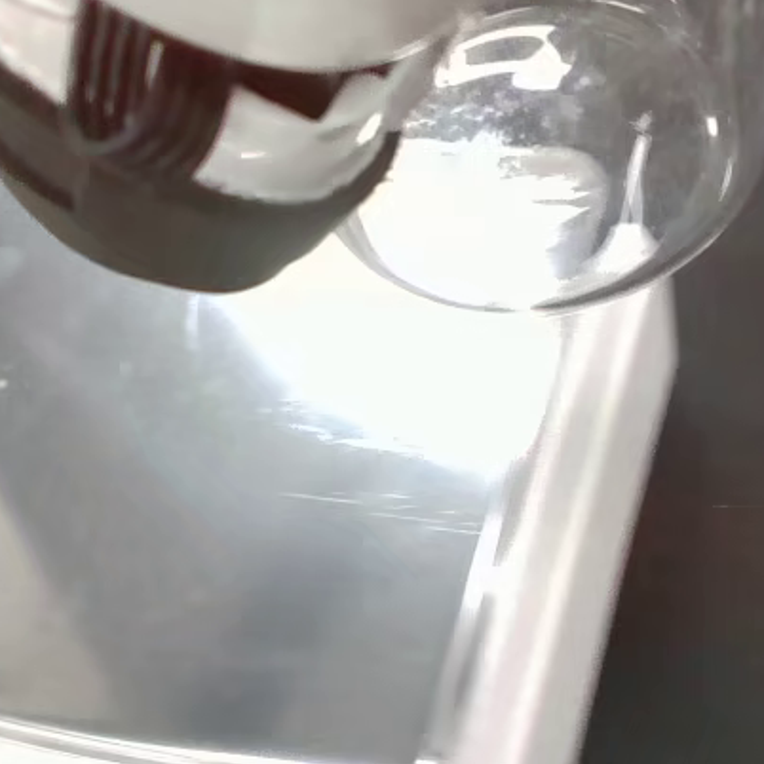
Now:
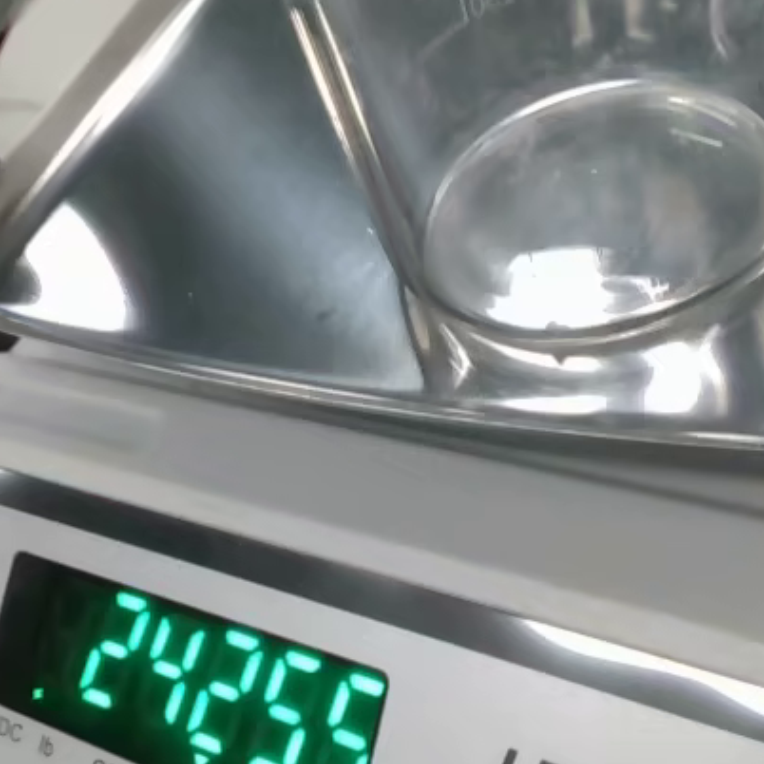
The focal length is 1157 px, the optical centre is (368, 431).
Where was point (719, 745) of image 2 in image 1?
out of view
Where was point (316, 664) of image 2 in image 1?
out of view
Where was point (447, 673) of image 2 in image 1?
out of view
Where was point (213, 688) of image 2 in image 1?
out of view
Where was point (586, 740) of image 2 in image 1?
out of view
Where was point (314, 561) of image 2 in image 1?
out of view
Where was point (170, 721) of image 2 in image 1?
out of view
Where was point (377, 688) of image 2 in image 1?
out of view
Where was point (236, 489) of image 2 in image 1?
out of view
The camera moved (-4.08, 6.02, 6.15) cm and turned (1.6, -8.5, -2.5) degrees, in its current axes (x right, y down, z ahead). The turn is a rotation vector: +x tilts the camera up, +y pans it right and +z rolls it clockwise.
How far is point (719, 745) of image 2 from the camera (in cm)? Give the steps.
In image 1: out of view, so can't triangulate
Estimated depth ≈ 14.0 cm
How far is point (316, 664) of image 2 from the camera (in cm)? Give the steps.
In image 1: out of view, so can't triangulate
Estimated depth ≈ 16.6 cm
